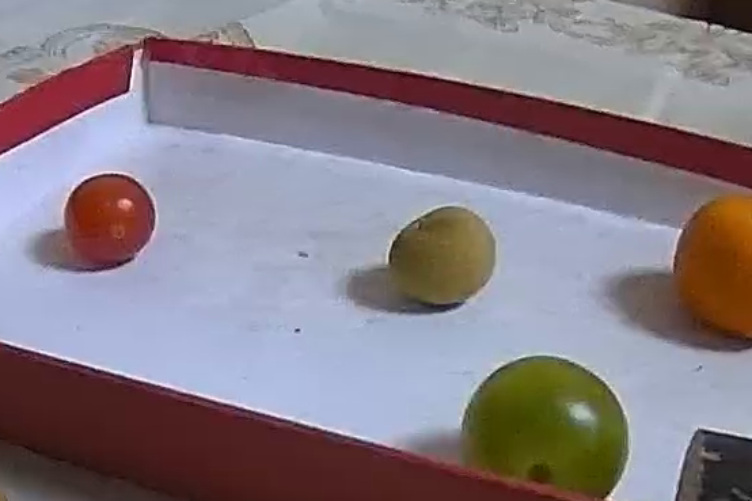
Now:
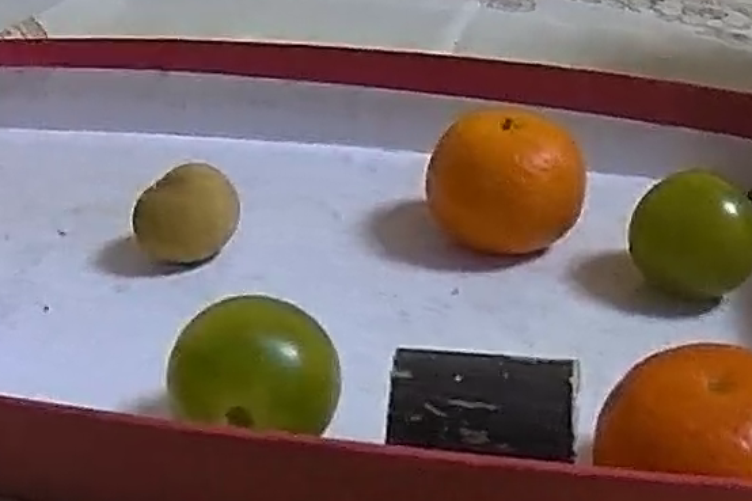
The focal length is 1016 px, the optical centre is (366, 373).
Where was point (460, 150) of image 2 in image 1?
[715, 233]
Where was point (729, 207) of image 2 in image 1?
out of view
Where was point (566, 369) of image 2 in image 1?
out of view
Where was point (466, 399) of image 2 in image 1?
out of view
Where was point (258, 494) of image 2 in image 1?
out of view
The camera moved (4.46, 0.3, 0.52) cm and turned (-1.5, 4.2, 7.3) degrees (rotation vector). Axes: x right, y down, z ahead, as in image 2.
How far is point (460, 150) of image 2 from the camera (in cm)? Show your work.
In image 1: (715, 233)
Lens distortion: too large to triangulate
Estimated depth ≈ 26.5 cm
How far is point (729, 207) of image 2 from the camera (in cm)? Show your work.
In image 1: out of view, so can't triangulate
Estimated depth ≈ 24.4 cm
